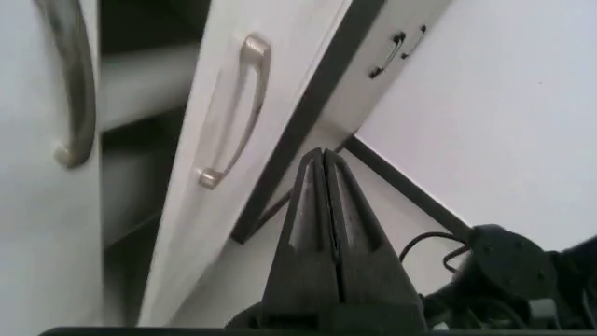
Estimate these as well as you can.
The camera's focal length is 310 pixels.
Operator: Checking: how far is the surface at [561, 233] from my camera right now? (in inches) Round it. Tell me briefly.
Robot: The surface at [561, 233] is at a depth of 38 in.
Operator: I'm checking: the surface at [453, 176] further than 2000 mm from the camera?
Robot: No
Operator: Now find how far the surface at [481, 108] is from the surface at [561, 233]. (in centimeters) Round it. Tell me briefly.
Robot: The surface at [481, 108] lies at a distance from the surface at [561, 233] of about 47 cm.
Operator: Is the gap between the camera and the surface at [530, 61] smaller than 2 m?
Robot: Yes
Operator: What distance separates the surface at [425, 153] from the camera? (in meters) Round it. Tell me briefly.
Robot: From the lens, the surface at [425, 153] is about 1.06 m away.
